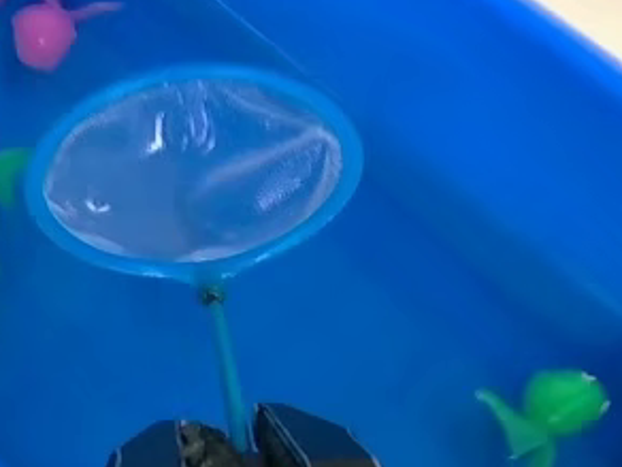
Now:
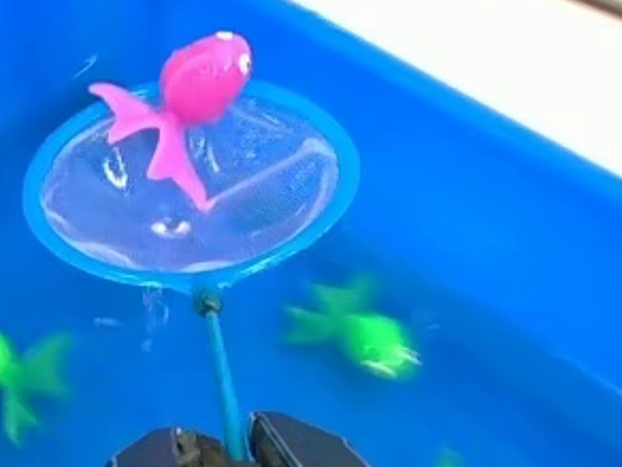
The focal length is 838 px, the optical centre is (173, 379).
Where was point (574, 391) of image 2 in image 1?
[521, 273]
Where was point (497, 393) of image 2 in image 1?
[452, 269]
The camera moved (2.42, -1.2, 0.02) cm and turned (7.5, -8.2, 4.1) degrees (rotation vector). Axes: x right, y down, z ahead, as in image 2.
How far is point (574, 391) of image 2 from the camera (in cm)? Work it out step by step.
In image 1: (521, 273)
Lens distortion: small
Without the rotation = (521, 273) rotated by (-7.5, 8.2, -4.1) degrees = (662, 349)
Disparity in x = 662 − 574 = 88 px
Pixels from centre = 662 − 173 = 489 px
Depth = (focal length × move right − pixels from centre × move ahead) / disparity = (838 × 2.42 − 489 × 0.02) / 88 = (2027.96 − 9.78) / 88 = 2018.18 / 88 = 22.9 cm
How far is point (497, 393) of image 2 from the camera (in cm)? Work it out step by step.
In image 1: (452, 269)
Lens distortion: small
Without the rotation = (452, 269) rotated by (-7.5, 8.2, -4.1) degrees = (584, 351)
Disparity in x = 584 − 497 = 87 px
Pixels from centre = 584 − 173 = 411 px
Depth = (focal length × move right − pixels from centre × move ahead) / disparity = (838 × 2.42 − 411 × 0.02) / 87 = (2027.96 − 8.22) / 87 = 2019.74 / 87 = 23.2 cm
